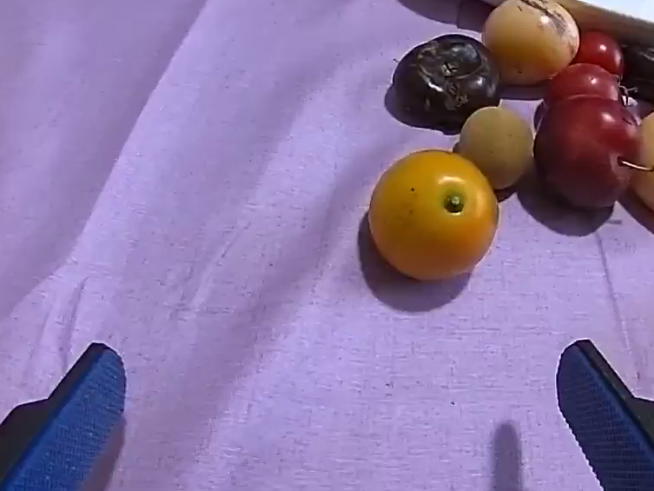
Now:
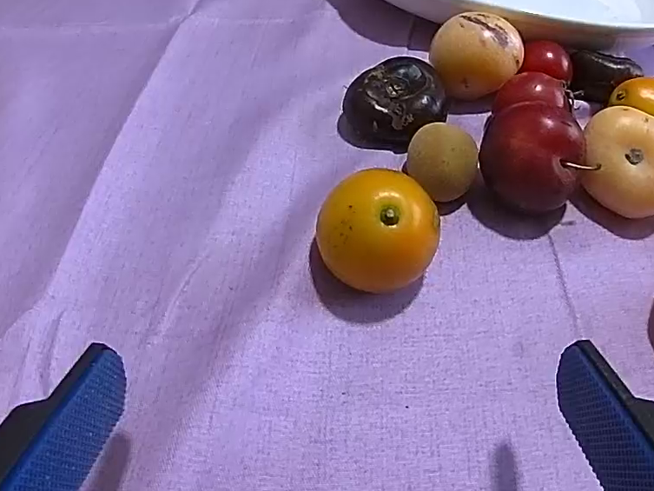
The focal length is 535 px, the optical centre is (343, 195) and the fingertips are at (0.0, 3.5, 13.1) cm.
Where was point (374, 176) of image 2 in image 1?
[435, 159]
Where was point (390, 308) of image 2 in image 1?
[438, 297]
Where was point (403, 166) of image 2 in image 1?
[454, 148]
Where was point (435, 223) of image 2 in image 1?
[494, 213]
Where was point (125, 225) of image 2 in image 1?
[156, 188]
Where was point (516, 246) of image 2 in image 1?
[564, 241]
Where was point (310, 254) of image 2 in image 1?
[359, 234]
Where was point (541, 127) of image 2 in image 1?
[602, 122]
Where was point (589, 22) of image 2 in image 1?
[642, 18]
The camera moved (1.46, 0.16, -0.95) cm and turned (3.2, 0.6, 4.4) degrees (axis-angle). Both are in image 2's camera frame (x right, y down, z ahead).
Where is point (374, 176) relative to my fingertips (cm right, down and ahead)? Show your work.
Same point in image 1: (435, 159)
Lens distortion: small
Corrected for the turn = (435, 159) rotated by (-3.2, -0.6, -4.4) degrees = (427, 182)
Shift in x = 427 - 374 = 53 px
Pixels from centre = 427 - 343 = 84 px
Depth = (focal length * move right - pixels from centre * move ahead) / shift = (535 * 1.46 - 84 * (-0.95)) / 53 = (781.1 - (-79.8)) / 53 = 860.9 / 53 = 16.2 cm
Right of the camera = (x - centre x) * depth / focal length = (374 - 343) * 16.2 / 535 = 0.9 cm
Down from the camera = (y - centre y) * depth / focal length = (176 - 195) * 16.2 / 535 = -0.6 cm
From the fingertips = (right, down, depth) - fingertips = (0.9, -0.6, 16.2) - (0.0, 3.5, 13.1) = (0.9, -4.1, 3.1) cm
If I closed now, would that point be between the fingertips? no
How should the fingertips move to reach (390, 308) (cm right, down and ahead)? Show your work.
Same point in image 1: (438, 297)
Lens distortion: small
Corrected for the turn = (438, 297) rotated by (-3.2, -0.6, -4.4) degrees = (442, 321)
Shift in x = 442 - 390 = 52 px
Pixels from centre = 442 - 343 = 99 px
Depth = (focal length * move right - pixels from centre * move ahead) / shift = (535 * 1.46 - 99 * (-0.95)) / 52 = (781.1 - (-94.05)) / 52 = 875.15 / 52 = 16.8 cm
Right of the camera = (x - centre x) * depth / focal length = (390 - 343) * 16.8 / 535 = 1.5 cm
Down from the camera = (y - centre y) * depth / focal length = (308 - 195) * 16.8 / 535 = 3.5 cm
From the fingertips = (right, down, depth) - fingertips = (1.5, 3.5, 16.8) - (0.0, 3.5, 13.1) = (1.5, 0.0, 3.7) cm
If I closed now, would that point be between the fingertips? no
